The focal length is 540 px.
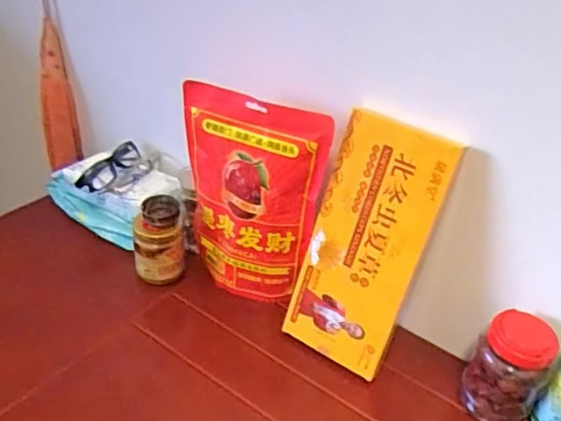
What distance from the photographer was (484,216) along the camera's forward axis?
24.67 inches

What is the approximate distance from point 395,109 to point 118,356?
1.520 feet

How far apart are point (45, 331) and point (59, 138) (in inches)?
16.68

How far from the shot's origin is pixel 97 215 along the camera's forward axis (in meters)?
0.876

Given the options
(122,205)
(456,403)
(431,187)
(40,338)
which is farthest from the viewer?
(122,205)

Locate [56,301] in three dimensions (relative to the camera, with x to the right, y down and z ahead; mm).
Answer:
(-313, 128, 778)

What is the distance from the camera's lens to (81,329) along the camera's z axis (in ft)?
2.393

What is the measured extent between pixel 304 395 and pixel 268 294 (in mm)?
161

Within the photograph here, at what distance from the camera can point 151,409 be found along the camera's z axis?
62.2 cm

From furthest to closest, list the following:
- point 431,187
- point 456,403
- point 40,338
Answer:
point 40,338
point 456,403
point 431,187

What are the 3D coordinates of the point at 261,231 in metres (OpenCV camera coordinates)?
(-0.024, 0.026, 0.688)

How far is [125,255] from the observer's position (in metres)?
0.828

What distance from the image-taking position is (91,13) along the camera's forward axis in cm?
94.7

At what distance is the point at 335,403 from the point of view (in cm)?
62.5

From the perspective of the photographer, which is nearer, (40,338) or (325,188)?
(325,188)

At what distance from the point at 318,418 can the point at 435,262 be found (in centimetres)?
24.2

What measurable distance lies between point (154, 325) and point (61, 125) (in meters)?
0.469

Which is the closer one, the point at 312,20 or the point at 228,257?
the point at 312,20

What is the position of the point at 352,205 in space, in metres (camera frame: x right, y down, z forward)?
(0.085, -0.006, 0.636)

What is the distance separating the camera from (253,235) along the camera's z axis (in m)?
0.701

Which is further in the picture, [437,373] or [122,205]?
[122,205]

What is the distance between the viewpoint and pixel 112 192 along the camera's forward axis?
837 mm

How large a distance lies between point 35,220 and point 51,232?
3.9 cm
